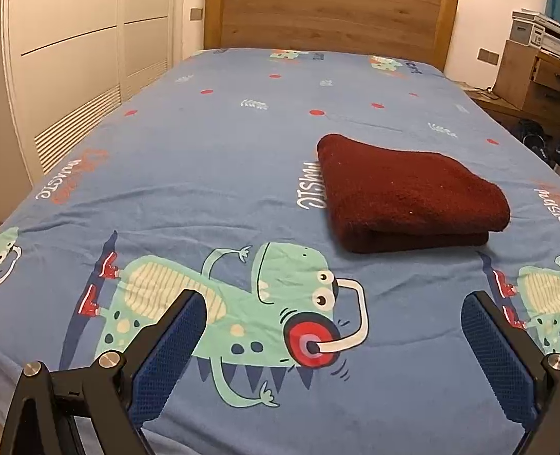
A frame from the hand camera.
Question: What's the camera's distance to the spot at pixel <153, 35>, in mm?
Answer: About 1516 mm.

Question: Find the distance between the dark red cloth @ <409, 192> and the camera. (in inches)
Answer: About 15.6 in.

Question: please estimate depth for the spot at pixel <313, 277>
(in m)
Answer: About 0.386 m.

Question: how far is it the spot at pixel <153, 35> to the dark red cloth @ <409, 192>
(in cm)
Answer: About 181.5 cm.

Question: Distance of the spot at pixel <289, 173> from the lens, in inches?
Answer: About 22.2 in.

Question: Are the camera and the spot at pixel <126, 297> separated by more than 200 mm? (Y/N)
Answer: Y.

